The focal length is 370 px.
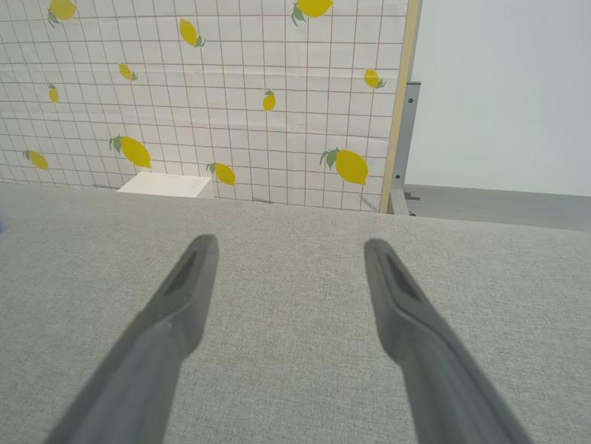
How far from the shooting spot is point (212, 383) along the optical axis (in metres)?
0.236

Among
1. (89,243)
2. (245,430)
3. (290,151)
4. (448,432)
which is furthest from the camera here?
(290,151)

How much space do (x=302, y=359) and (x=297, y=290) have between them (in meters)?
0.067

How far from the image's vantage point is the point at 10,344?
25.6 centimetres

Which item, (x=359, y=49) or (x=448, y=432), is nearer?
(x=448, y=432)

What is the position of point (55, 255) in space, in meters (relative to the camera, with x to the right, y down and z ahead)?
(-0.233, 0.033, 0.349)

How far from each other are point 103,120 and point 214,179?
0.326 m

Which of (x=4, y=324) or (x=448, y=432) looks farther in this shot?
(x=4, y=324)

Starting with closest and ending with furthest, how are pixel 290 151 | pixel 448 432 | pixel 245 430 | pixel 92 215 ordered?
pixel 448 432, pixel 245 430, pixel 92 215, pixel 290 151

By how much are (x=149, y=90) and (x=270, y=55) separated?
1.023 feet

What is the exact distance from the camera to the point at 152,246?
361mm

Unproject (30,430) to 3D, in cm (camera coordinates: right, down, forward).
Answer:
(-15.4, 12.2, 20.7)

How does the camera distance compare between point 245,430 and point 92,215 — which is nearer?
point 245,430

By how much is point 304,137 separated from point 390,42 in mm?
264

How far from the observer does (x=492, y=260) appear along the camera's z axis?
355 millimetres

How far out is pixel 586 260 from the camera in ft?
1.189

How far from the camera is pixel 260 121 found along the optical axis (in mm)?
861

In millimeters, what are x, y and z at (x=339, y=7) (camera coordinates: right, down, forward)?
(87, -414, 708)

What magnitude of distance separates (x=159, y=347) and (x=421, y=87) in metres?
0.967

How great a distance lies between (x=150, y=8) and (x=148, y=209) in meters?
0.574

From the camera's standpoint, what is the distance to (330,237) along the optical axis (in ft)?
1.249

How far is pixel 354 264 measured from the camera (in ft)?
1.122

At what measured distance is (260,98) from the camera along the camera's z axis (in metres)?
0.831
